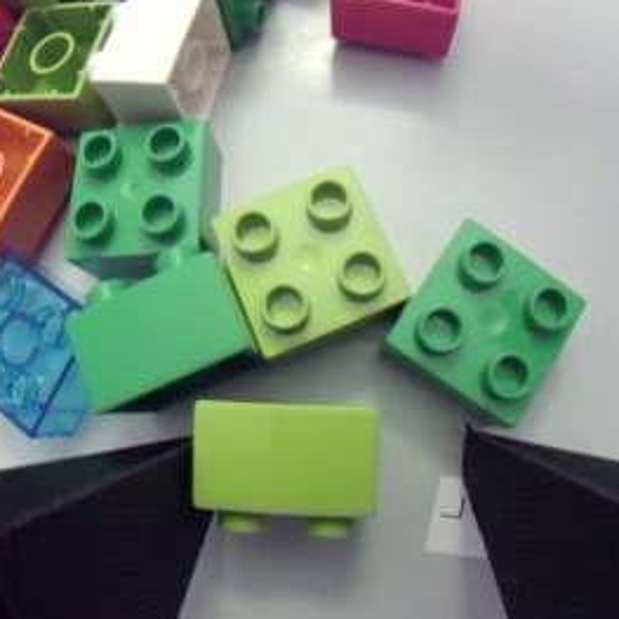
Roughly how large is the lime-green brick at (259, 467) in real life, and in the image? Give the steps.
Real span: about 3.0 cm
Edges: (190, 465), (374, 471)
Apparent span = sqrt((374 - 190)^2 + (471 - 465)^2) = 184 px
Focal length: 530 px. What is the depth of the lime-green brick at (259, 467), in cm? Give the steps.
Distance from the camera = focal length * real span / apparent span = 530 * 3.0 / 184 = 8.6 cm
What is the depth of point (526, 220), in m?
0.13
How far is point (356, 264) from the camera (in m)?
0.11
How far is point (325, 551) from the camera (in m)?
0.11
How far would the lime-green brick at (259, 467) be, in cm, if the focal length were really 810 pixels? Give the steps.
Distance from the camera = focal length * real span / apparent span = 810 * 3.0 / 184 = 13.2 cm
